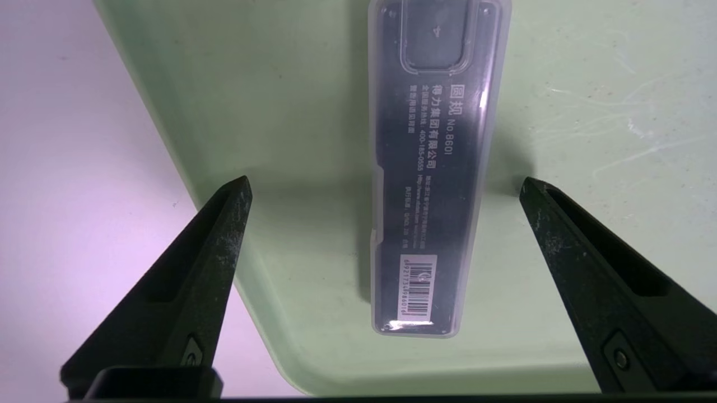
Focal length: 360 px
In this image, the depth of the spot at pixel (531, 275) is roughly 146 millimeters.
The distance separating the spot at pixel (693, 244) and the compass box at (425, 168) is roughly 108 millimeters.
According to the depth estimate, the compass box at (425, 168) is 112 millimeters from the camera.
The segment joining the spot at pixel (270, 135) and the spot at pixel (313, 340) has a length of 105 millimeters.
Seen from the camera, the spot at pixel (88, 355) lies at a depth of 63 millimeters.
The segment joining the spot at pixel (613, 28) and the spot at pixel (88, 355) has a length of 147 millimeters.
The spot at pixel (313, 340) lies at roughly 178 millimeters from the camera.
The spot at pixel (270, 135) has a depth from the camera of 126 millimeters.
